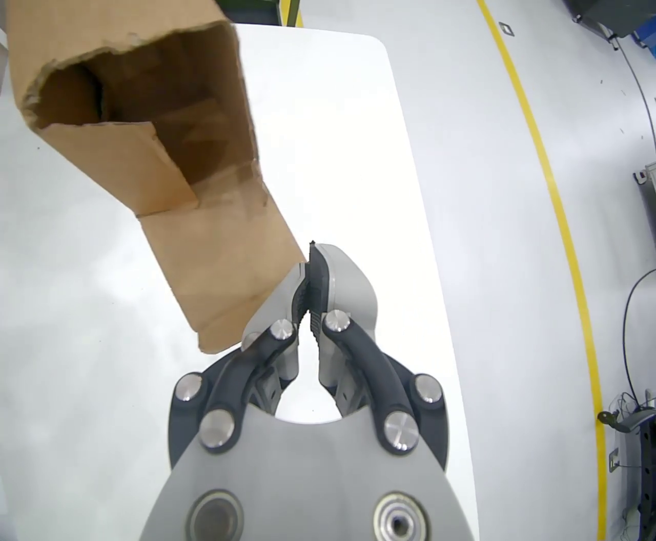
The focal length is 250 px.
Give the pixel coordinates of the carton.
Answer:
(139, 112)

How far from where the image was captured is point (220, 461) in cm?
5.4

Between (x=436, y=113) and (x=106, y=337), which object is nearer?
(x=106, y=337)

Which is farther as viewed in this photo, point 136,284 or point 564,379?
point 564,379

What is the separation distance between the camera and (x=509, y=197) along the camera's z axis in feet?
4.213

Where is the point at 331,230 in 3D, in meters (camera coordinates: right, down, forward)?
(0.017, -0.043, 0.353)

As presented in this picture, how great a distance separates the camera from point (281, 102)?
14.46 inches

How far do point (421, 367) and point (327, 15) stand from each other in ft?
5.471

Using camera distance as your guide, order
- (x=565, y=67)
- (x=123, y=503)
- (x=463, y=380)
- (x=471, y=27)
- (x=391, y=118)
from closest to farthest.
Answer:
(x=123, y=503)
(x=391, y=118)
(x=463, y=380)
(x=471, y=27)
(x=565, y=67)

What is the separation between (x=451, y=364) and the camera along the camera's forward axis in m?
0.359

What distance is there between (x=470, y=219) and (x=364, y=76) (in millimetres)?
1043

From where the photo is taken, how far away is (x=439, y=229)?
1.135m

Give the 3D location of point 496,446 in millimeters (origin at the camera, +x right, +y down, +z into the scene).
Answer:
(803, 839, 1017)

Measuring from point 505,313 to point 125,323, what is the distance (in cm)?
144.5

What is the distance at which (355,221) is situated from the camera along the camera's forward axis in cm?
36.3

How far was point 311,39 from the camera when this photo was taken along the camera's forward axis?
15.59 inches

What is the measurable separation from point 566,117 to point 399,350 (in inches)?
92.74

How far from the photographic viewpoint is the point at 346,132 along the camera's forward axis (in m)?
0.384
